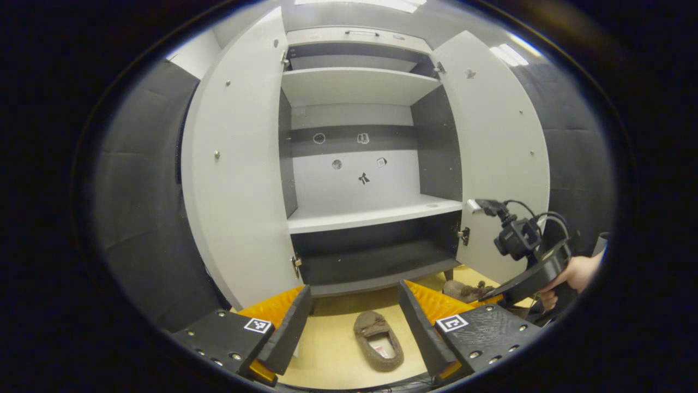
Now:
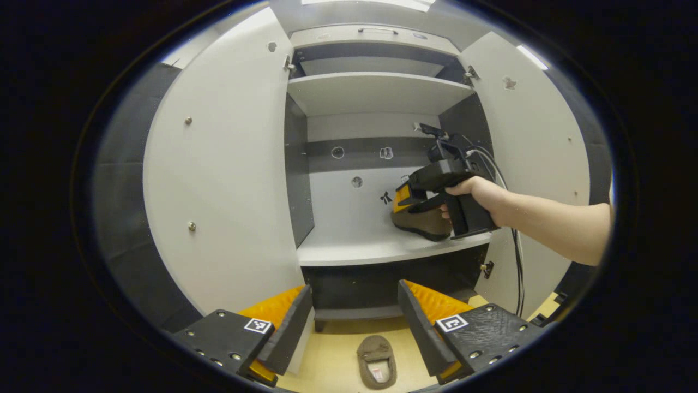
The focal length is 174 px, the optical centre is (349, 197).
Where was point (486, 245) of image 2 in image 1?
[459, 212]
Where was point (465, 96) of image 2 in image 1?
[433, 88]
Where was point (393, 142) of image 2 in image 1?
[369, 129]
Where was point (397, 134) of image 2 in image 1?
[372, 122]
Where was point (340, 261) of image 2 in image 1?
[327, 225]
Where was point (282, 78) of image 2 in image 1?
[279, 71]
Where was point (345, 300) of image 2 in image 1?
[333, 275]
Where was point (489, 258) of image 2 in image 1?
[464, 224]
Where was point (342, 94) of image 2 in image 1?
[326, 86]
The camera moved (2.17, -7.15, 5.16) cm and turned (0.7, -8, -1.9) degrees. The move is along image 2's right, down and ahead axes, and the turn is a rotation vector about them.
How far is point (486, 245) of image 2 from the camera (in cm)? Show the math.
Same point in image 1: (459, 212)
Lens distortion: too large to triangulate
Depth by eye ≈ 34.1 cm
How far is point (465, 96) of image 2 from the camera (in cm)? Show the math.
Same point in image 1: (433, 88)
Lens distortion: too large to triangulate
Depth by eye ≈ 34.6 cm
